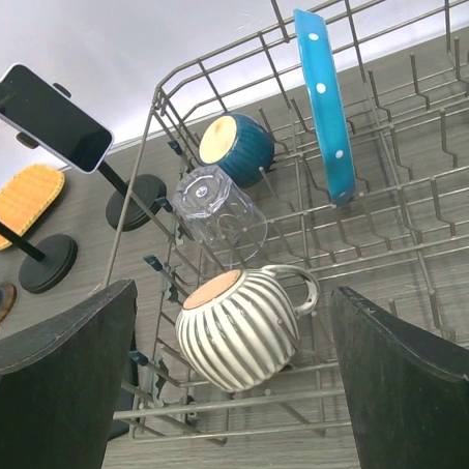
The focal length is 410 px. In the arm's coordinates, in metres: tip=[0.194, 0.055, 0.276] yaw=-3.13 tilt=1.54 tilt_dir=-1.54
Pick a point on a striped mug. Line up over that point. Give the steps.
Striped mug: at (237, 326)
Going straight down, the gripper lands at: (367, 445)
Gap right in the image ≈ -0.059 m
Gap up in the image ≈ 0.061 m
Image right, in the arm's axes = (cos(yaw), sin(yaw)) = (cos(-3.13), sin(-3.13)) = (-1.000, -0.012)
Image up, in the arm's axes = (-sin(yaw), cos(yaw)) = (0.012, -1.000)
Move = gap right × image right + gap up × image up = -0.059 × (-1.000, -0.012) + 0.061 × (0.012, -1.000) = (0.060, -0.060) m
New position = tip + move = (0.194, 0.055) + (0.060, -0.060) = (0.254, -0.005) m
Distance to move = √(0.060² + (-0.060)²) = 0.085 m
Lined up to begin with (within 0.02 m)? 0.085 ≥ 0.02, so no
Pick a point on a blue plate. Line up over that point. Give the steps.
Blue plate: at (325, 103)
Going straight down, the gripper lands at: (367, 445)
Gap right in the image ≈ 0.040 m (measured parallel to the ground, though from here the point appears left of the landing spot)
Gap up in the image ≈ 0.215 m
Image right, in the arm's axes = (cos(yaw), sin(yaw)) = (cos(-3.13), sin(-3.13)) = (-1.000, -0.012)
Image up, in the arm's axes = (-sin(yaw), cos(yaw)) = (0.012, -1.000)
Move = gap right × image right + gap up × image up = 0.040 × (-1.000, -0.012) + 0.215 × (0.012, -1.000) = (-0.037, -0.215) m
New position = tip + move = (0.194, 0.055) + (-0.037, -0.215) = (0.157, -0.160) m
Distance to move = √((-0.037)² + (-0.215)²) = 0.218 m
Lined up to begin with (within 0.02 m)? 0.218 ≥ 0.02, so no
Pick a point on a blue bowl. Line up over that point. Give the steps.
Blue bowl: at (235, 148)
Going straight down, the gripper lands at: (367, 445)
Gap right in the image ≈ -0.071 m
Gap up in the image ≈ 0.288 m
Image right, in the arm's axes = (cos(yaw), sin(yaw)) = (cos(-3.13), sin(-3.13)) = (-1.000, -0.012)
Image up, in the arm's axes = (-sin(yaw), cos(yaw)) = (0.012, -1.000)
Move = gap right × image right + gap up × image up = -0.071 × (-1.000, -0.012) + 0.288 × (0.012, -1.000) = (0.074, -0.287) m
New position = tip + move = (0.194, 0.055) + (0.074, -0.287) = (0.268, -0.232) m
Distance to move = √(0.074² + (-0.287)²) = 0.296 m
Lined up to begin with (within 0.02 m)? 0.296 ≥ 0.02, so no
